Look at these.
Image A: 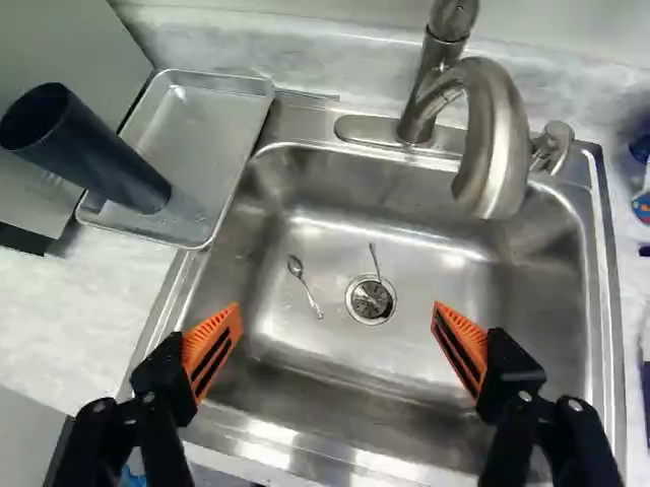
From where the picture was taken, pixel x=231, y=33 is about 38.3 centimetres away.
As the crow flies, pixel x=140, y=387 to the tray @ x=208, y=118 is 47.3 centimetres.
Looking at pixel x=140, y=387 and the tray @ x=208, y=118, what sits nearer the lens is pixel x=140, y=387.
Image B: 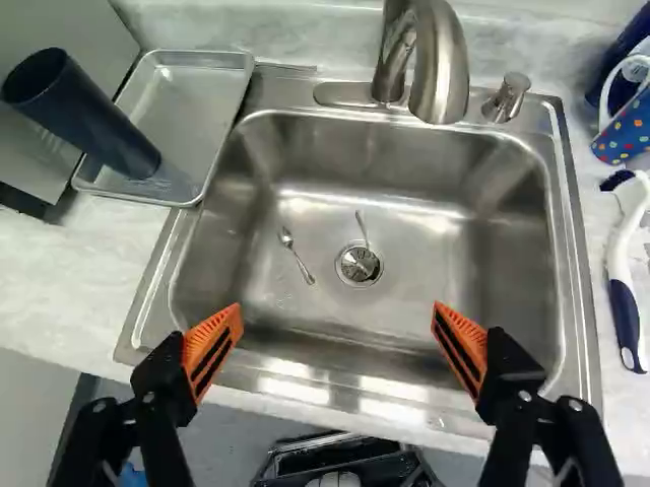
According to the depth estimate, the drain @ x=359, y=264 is 56.3 centimetres from the camera.
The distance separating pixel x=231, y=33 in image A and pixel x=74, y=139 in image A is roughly 29.5 centimetres.
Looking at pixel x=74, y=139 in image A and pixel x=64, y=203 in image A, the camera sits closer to pixel x=74, y=139 in image A.
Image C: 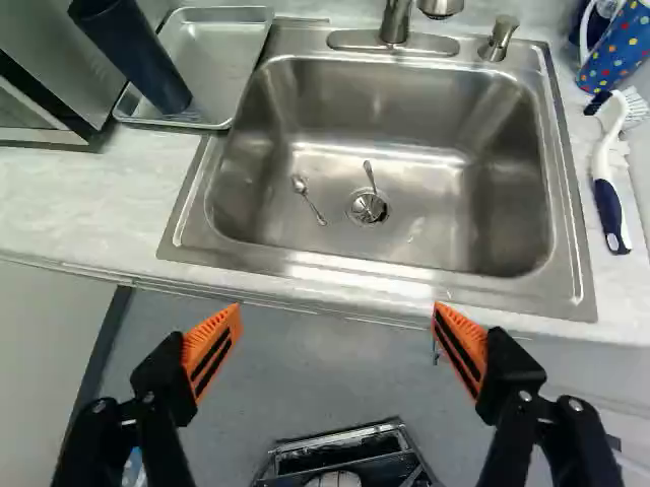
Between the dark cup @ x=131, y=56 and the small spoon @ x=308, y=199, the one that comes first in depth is the dark cup.
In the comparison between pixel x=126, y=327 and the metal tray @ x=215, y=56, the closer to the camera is the metal tray @ x=215, y=56.
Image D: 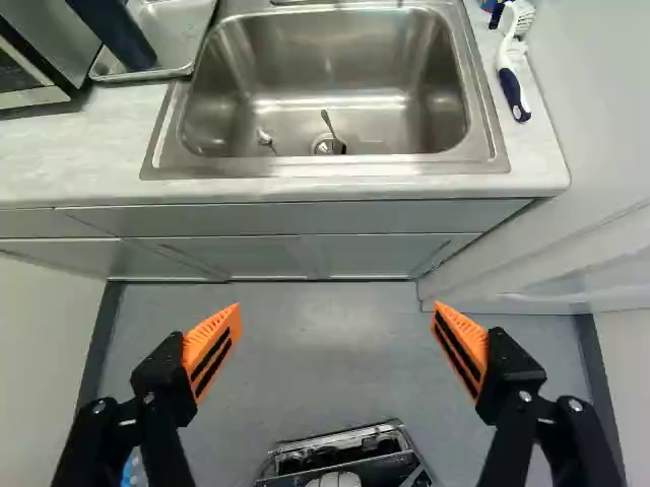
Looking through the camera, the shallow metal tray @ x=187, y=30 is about 52.2 centimetres away.
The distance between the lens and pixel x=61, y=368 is 96.0 centimetres.
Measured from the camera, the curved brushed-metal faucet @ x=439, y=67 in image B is 19.3 centimetres away.
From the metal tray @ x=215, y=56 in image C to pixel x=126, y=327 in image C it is 122.8 centimetres.
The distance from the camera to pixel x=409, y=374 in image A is 47.9 centimetres.
